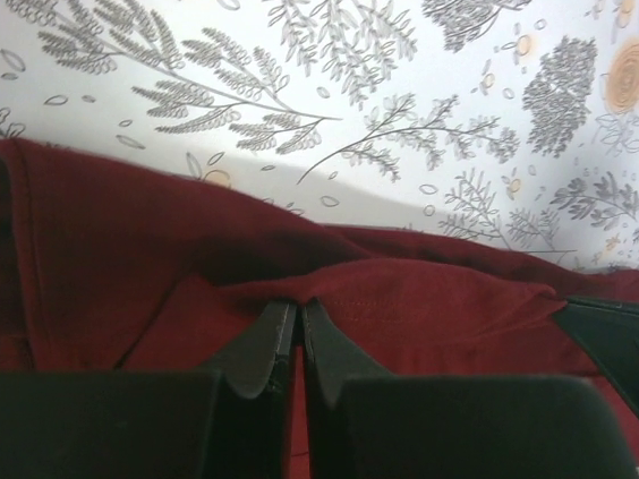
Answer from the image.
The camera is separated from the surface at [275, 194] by 6.9 inches.
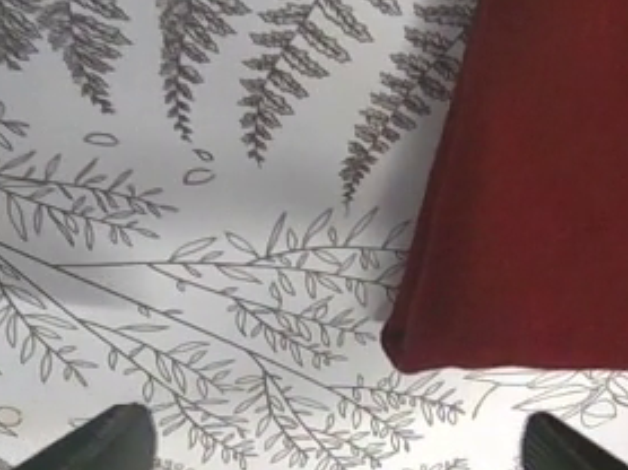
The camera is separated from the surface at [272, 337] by 6.9 inches.
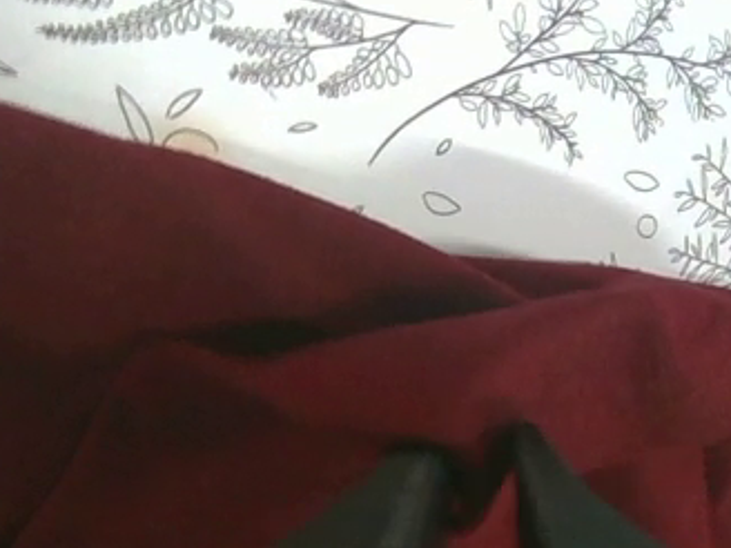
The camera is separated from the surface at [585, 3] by 7.3 inches.
